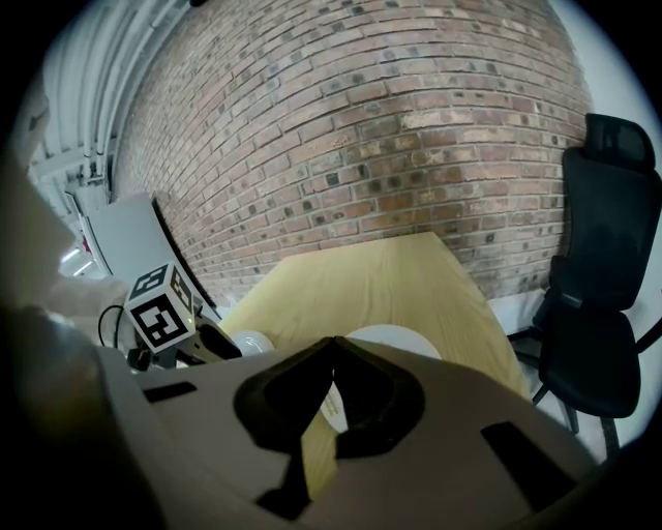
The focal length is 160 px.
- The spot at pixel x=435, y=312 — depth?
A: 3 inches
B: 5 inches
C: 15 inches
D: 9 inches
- D
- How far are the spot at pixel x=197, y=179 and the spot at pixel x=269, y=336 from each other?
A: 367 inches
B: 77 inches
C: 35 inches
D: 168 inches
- C
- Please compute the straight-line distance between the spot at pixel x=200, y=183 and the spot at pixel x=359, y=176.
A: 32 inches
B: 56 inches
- A
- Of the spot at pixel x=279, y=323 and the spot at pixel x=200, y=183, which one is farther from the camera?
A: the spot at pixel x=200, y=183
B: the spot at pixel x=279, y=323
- A
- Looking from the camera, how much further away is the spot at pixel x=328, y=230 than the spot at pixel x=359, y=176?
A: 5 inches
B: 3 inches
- A
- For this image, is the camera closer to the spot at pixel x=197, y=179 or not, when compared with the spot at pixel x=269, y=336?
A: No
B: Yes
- A
